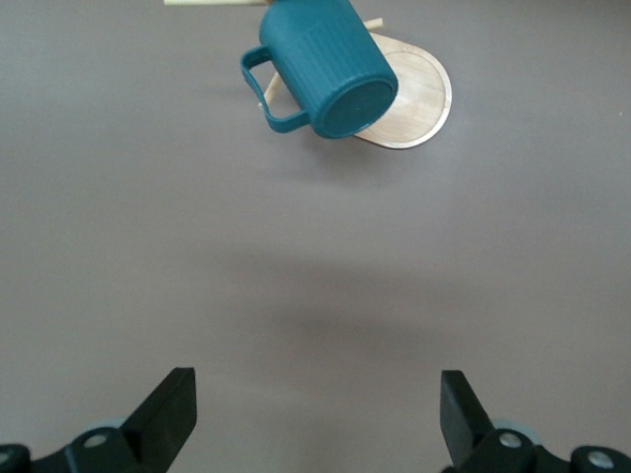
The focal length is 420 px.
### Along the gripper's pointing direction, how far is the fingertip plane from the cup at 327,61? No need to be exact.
14 centimetres.

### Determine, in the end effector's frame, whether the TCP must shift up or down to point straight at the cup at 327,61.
Up.

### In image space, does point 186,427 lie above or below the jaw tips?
Below.

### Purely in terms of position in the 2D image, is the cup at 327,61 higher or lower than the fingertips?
Higher.

